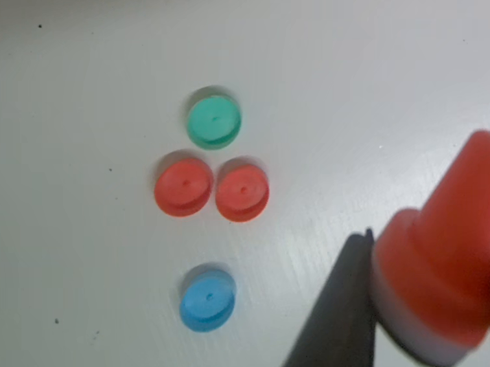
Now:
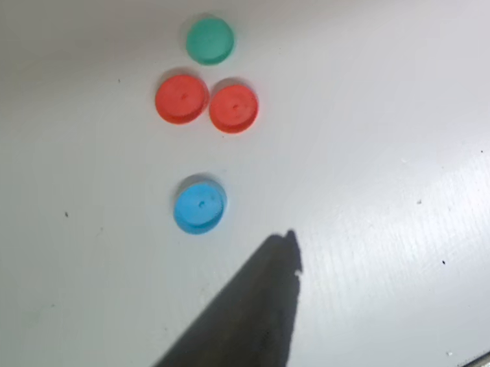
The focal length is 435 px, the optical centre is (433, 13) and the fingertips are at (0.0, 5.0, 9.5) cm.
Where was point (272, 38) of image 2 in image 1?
[281, 112]
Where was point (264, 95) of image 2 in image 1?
[274, 173]
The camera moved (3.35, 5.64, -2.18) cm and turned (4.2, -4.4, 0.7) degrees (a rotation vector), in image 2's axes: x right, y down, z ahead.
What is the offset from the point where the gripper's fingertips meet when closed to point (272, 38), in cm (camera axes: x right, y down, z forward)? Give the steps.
Match in image 1: (281, 112)
Lens distortion: small
Without the rotation = (281, 112) rotated by (-4.2, 4.4, -0.7) degrees = (316, 145)
Disparity in y = 145 - 38 = 107 px
Pixels from centre = 145 - 13 = 132 px
Depth = (focal length * move down - pixels from centre * move ahead) / disparity = (435 * 5.64 - 132 * (-2.18)) / 107 = (2453.4 - (-287.76)) / 107 = 2741.16 / 107 = 25.6 cm
Right of the camera = (x - centre x) * depth / focal length = (272 - 433) * 25.6 / 435 = -9.5 cm
Down from the camera = (y - centre y) * depth / focal length = (38 - 13) * 25.6 / 435 = 1.5 cm
From the fingertips = (right, down, depth) - fingertips = (-9.5, 1.5, 25.6) - (0.0, 5.0, 9.5) = (-9.5, -3.5, 16.1) cm
If I closed now, would that point be between the fingertips? no
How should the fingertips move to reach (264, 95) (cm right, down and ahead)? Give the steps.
Match in image 1: (274, 173)
Lens distortion: small
Without the rotation = (274, 173) rotated by (-4.2, 4.4, -0.7) degrees = (309, 208)
Disparity in y = 208 - 95 = 113 px
Pixels from centre = 208 - 13 = 195 px
Depth = (focal length * move down - pixels from centre * move ahead) / disparity = (435 * 5.64 - 195 * (-2.18)) / 113 = (2453.4 - (-425.1)) / 113 = 2878.5 / 113 = 25.5 cm
Right of the camera ~ -9.9 cm
Down from the camera ~ 4.6 cm
From the fingertips = (right, down, depth) - fingertips = (-9.9, 4.6, 25.5) - (0.0, 5.0, 9.5) = (-9.9, -0.4, 16.0) cm
If I closed now, would that point be between the fingertips? no
